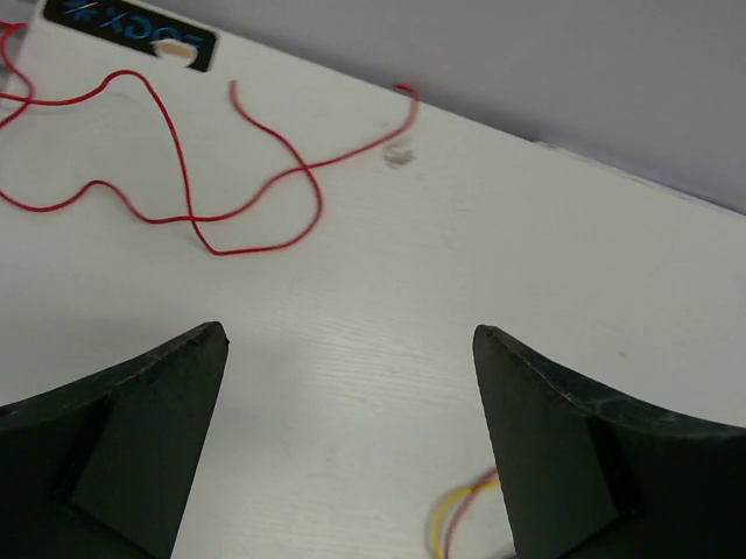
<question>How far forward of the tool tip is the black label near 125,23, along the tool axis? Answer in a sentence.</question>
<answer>In the gripper's forward direction, the gap from the tips to the black label near 125,23 measures 0.248 m.</answer>
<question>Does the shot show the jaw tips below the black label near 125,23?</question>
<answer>Yes.</answer>
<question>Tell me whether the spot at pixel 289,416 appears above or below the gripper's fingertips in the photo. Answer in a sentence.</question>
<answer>The spot at pixel 289,416 appears below the gripper's fingertips in the photo.</answer>
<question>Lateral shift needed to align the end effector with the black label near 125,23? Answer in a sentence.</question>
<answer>With respect to the gripper tips, the lateral displacement of the black label near 125,23 is 0.159 m to the left.</answer>
